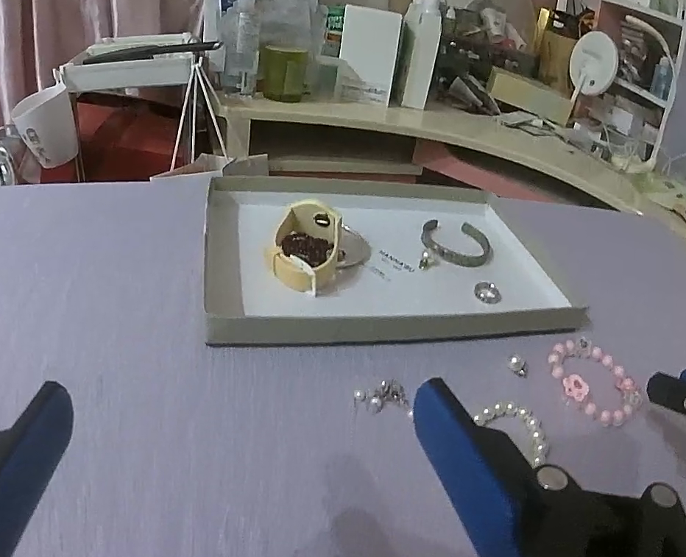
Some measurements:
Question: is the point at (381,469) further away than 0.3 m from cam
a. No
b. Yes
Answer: a. No

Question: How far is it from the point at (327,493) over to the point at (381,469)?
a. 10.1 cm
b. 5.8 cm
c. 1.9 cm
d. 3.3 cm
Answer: d. 3.3 cm

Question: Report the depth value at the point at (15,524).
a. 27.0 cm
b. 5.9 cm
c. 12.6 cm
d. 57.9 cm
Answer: b. 5.9 cm

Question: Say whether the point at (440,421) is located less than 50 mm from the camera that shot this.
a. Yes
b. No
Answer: b. No

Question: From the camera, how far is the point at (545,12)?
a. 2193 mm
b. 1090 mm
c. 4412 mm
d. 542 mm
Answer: b. 1090 mm

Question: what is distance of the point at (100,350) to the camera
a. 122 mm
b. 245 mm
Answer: b. 245 mm

